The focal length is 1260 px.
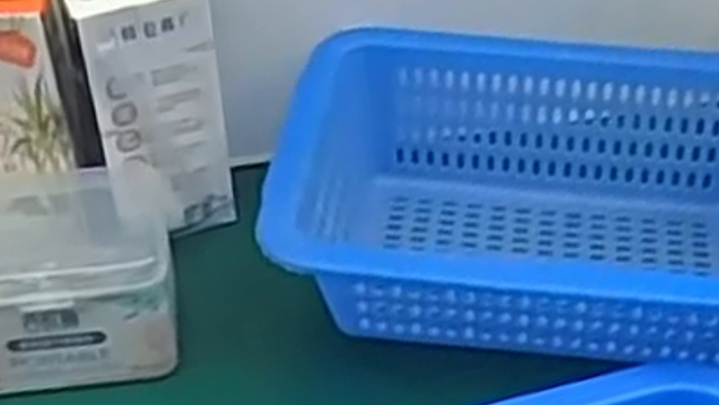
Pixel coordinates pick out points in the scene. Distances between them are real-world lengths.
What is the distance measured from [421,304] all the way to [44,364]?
15.3 centimetres

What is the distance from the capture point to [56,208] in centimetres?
56.6

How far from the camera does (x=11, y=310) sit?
0.492 m

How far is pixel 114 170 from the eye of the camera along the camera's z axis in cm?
55.5

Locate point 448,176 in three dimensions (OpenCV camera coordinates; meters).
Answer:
(0.043, -0.013, 0.610)

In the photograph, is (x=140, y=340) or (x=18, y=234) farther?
(x=18, y=234)

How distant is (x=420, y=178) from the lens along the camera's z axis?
1.999 feet

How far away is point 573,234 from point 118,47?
0.222 metres

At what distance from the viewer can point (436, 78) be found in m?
0.592

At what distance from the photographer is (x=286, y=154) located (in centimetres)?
51.5

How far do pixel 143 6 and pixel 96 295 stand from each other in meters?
0.117

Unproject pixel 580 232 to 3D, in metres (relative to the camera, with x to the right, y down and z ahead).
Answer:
(0.103, 0.014, 0.586)

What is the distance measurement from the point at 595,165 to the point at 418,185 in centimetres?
8.5

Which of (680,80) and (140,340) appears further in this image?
(680,80)

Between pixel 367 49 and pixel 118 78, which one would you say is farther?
pixel 367 49

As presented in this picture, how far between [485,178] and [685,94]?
4.04 inches

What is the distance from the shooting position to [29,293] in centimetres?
49.0

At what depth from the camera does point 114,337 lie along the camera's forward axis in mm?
506

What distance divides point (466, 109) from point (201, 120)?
0.417ft

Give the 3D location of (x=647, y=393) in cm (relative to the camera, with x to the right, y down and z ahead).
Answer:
(11.0, 7.3, 47.6)

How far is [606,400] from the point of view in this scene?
48.4 centimetres
